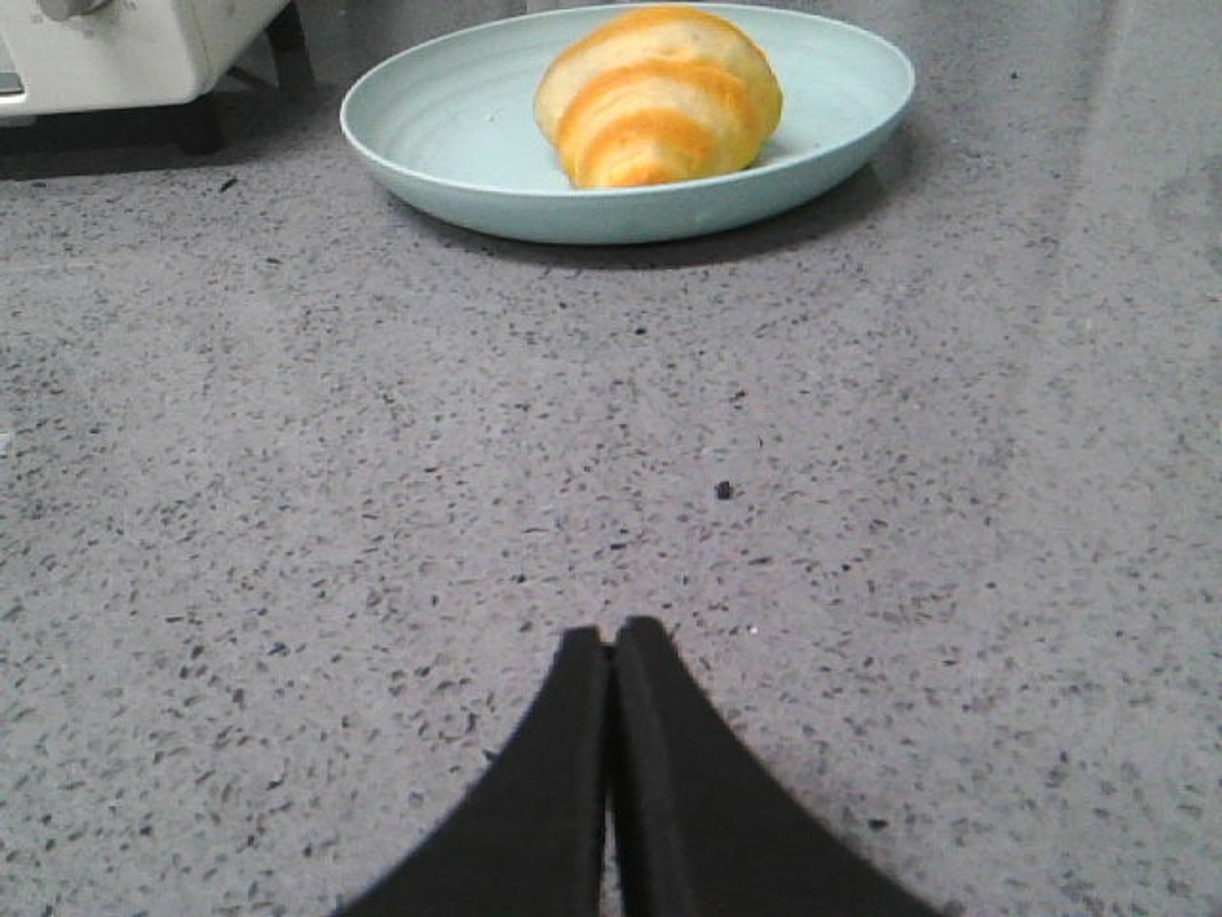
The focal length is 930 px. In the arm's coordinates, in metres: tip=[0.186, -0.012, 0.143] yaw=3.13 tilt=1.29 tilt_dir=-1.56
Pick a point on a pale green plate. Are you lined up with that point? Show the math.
Pale green plate: pixel (476, 155)
Where the gripper would land if it went straight down: (649, 850)
Offset right in the picture: about -0.050 m
Offset up in the picture: about 0.271 m
Picture right, in the arm's axes = (cos(yaw), sin(yaw)) = (cos(3.13), sin(3.13)) = (-1.000, 0.012)
Picture up, in the arm's axes = (-sin(yaw), cos(yaw)) = (-0.012, -1.000)
Move = offset right * picture right + offset up * picture up = -0.050 * (-1.000, 0.012) + 0.271 * (-0.012, -1.000) = (0.047, -0.272) m
New position = tip + move = (0.186, -0.012) + (0.047, -0.272) = (0.233, -0.284) m
Distance to move = sqrt(0.047^2 + (-0.272)^2) = 0.276 m
Lined up (within 0.02 m)? 0.276 >= 0.02, so no
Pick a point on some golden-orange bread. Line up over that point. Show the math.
Golden-orange bread: pixel (661, 94)
Where the gripper would land if it went straight down: (649, 850)
Offset right in the picture: about 0.019 m
Offset up in the picture: about 0.219 m
Picture right, in the arm's axes = (cos(yaw), sin(yaw)) = (cos(3.13), sin(3.13)) = (-1.000, 0.012)
Picture up, in the arm's axes = (-sin(yaw), cos(yaw)) = (-0.012, -1.000)
Move = offset right * picture right + offset up * picture up = 0.019 * (-1.000, 0.012) + 0.219 * (-0.012, -1.000) = (-0.022, -0.219) m
New position = tip + move = (0.186, -0.012) + (-0.022, -0.219) = (0.164, -0.231) m
Distance to move = sqrt((-0.022)^2 + (-0.219)^2) = 0.220 m
Lined up before moving (within 0.02 m)? 0.220 >= 0.02, so no
